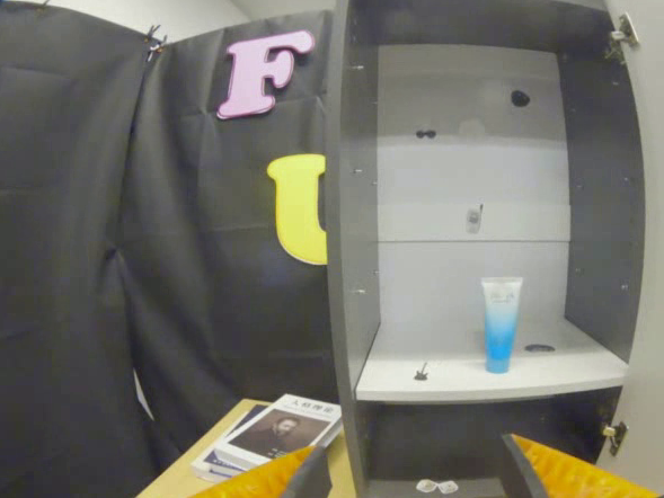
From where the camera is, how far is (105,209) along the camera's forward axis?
92.7 cm

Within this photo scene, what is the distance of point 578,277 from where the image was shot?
1.741 feet

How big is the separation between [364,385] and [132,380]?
84.5 cm

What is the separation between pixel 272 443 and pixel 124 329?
61.7 centimetres

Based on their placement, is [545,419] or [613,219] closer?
[613,219]

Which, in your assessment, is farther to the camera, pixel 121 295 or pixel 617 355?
pixel 121 295

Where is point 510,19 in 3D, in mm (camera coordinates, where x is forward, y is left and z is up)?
(424, -259, 443)

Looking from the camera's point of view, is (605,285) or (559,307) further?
(559,307)

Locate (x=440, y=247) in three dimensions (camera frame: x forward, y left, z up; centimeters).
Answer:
(65.0, -20.1, 0.5)

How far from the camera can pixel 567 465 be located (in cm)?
8.8

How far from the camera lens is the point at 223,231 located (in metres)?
0.966

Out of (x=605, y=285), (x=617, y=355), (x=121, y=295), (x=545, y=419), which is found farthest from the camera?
(x=121, y=295)

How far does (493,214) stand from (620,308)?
31.2 cm

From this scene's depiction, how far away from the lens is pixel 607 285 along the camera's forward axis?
421mm

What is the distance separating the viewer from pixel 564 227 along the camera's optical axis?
0.582 metres

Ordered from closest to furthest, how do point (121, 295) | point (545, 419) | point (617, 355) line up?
point (617, 355) → point (545, 419) → point (121, 295)

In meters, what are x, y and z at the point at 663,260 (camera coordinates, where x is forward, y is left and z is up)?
(0.268, -0.356, -0.007)

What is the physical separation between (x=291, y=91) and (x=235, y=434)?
0.997 m

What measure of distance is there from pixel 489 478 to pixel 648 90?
0.647 m

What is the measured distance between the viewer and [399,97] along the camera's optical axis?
0.656 metres

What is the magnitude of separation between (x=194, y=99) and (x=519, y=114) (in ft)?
3.070

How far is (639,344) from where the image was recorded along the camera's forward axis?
0.297 m

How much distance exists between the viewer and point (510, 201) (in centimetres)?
61.0
